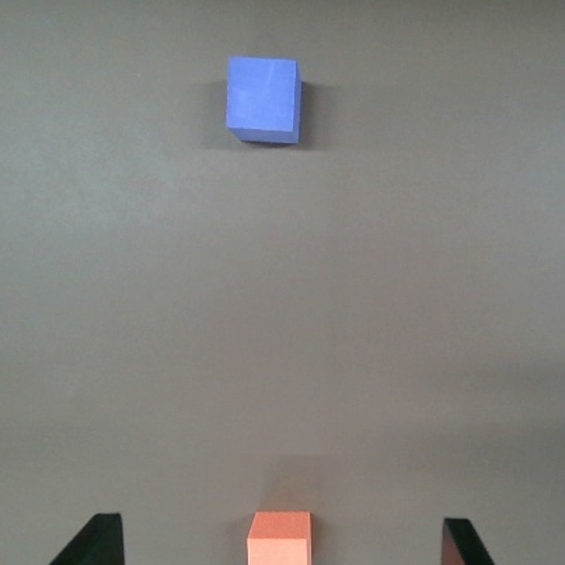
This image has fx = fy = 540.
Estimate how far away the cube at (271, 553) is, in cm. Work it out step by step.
True span ~ 6.3 cm
Edge pixels: (248, 553), (310, 553)
Span in pixels = 310 - 248 = 62 px
Depth = focal length * true span / span in pixels = 540 * 6.3 / 62 = 54.9 cm
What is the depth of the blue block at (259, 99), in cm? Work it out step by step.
True span ~ 6.3 cm
Edge pixels: (228, 98), (299, 101)
Span in pixels = sqrt((299 - 228)**2 + (101 - 98)**2) = 71 px
Depth = focal length * true span / span in pixels = 540 * 6.3 / 71 = 47.9 cm
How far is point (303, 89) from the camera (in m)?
0.527
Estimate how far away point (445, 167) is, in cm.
53.4
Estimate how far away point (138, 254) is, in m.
0.556
